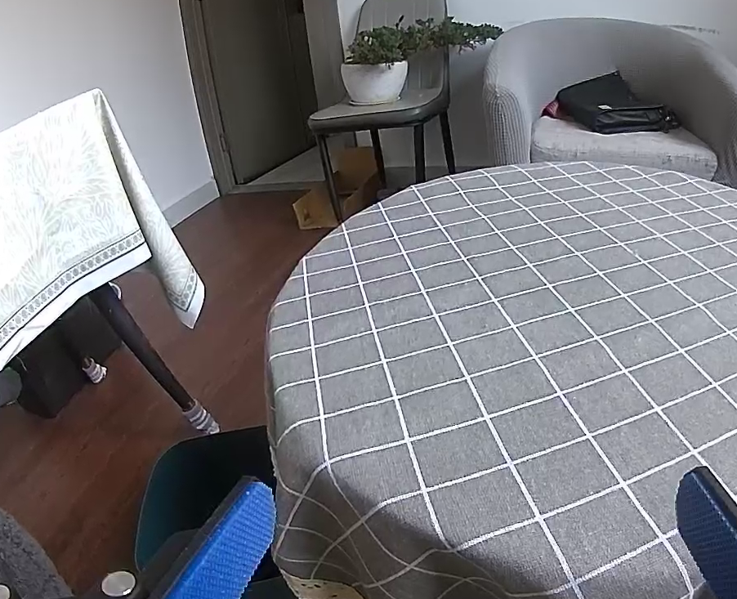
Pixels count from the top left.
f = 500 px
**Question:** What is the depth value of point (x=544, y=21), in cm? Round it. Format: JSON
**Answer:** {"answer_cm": 139}

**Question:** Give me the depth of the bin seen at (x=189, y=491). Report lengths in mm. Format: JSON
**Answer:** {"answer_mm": 621}

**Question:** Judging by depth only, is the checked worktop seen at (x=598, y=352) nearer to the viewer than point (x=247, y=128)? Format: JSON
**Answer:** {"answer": true}

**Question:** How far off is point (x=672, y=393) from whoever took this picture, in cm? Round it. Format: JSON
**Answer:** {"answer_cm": 22}

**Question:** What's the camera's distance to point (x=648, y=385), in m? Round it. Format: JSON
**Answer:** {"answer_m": 0.23}

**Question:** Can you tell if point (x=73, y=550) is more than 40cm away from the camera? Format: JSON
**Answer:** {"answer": true}

